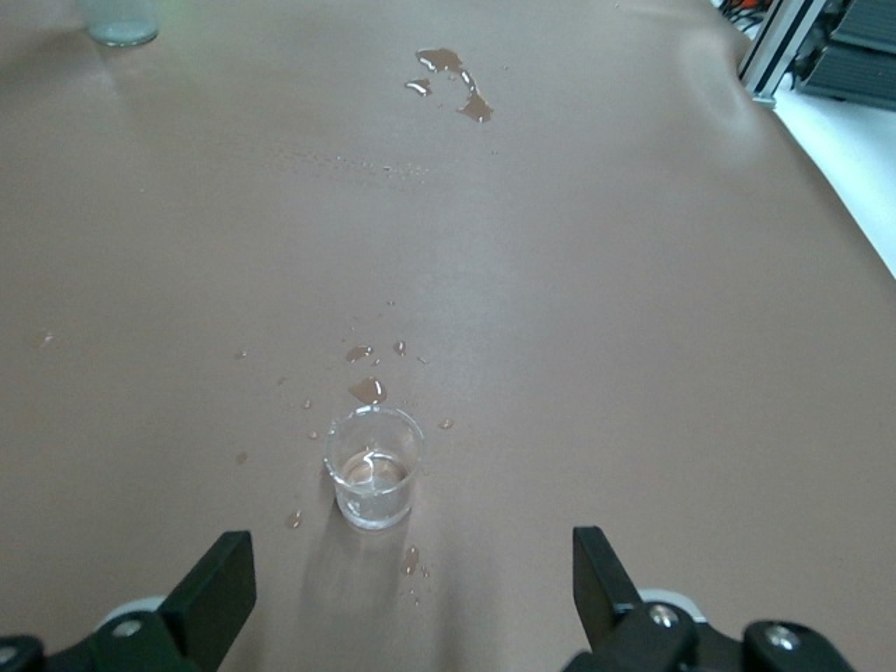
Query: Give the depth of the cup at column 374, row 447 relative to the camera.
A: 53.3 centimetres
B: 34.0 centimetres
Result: B: 34.0 centimetres
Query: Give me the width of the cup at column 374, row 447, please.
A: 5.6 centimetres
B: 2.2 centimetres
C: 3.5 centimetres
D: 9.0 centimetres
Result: A: 5.6 centimetres
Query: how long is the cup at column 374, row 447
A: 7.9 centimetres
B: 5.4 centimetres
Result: A: 7.9 centimetres
